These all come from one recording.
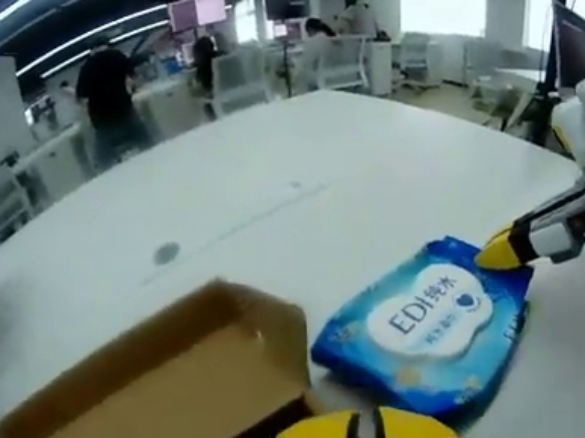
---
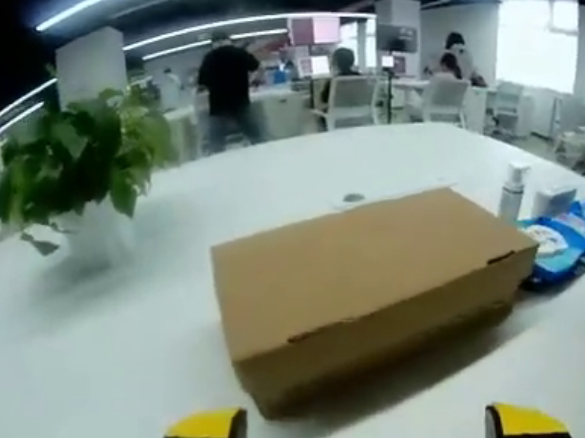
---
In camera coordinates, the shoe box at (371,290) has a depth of 23.1cm.
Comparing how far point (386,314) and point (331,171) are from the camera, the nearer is point (386,314).
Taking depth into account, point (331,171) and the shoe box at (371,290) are 54.2cm apart.
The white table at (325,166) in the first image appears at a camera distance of 52.4cm.
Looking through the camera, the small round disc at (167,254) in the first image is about 40.0cm away.
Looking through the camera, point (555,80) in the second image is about 335.7cm away.
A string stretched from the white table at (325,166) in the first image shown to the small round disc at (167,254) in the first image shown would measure 28.3cm.
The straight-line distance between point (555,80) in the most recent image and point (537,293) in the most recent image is 526.7cm.
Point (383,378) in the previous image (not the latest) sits 17.3cm from the camera.
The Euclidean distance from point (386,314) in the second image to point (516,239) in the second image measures 16.3cm.
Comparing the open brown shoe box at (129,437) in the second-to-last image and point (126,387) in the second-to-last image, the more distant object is point (126,387) in the second-to-last image.
